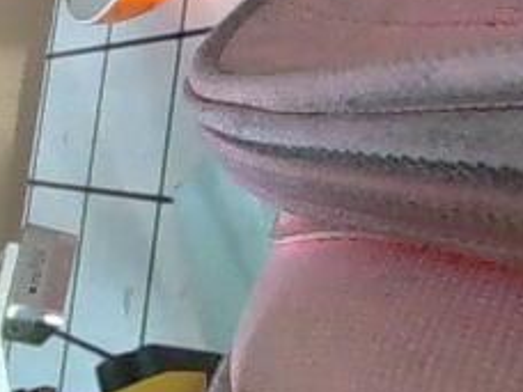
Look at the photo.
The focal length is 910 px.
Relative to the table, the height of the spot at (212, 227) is 0.0 cm.
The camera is 27.4 cm above the table.
